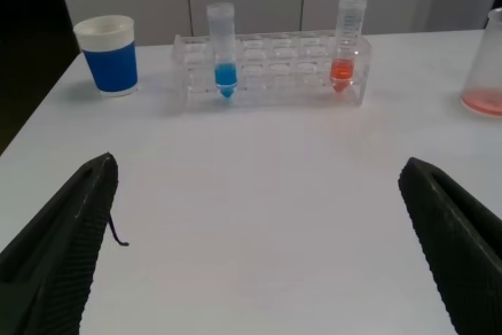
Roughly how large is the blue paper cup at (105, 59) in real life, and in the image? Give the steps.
Real size ≈ 10.7 cm
Opposite edges: (103, 17), (108, 95)
Size in the image = √((108 - 103)² + (95 - 17)²) = 78 px
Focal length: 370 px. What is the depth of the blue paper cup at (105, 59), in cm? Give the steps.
Distance = focal length · real size / size in the image = 370 · 10.7 / 78 = 50.8 cm
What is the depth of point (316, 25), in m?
1.305
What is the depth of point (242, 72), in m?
0.456
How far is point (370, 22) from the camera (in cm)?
117.4
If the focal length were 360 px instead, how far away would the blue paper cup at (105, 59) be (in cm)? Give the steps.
Distance = focal length · real size / size in the image = 360 · 10.7 / 78 = 49.4 cm
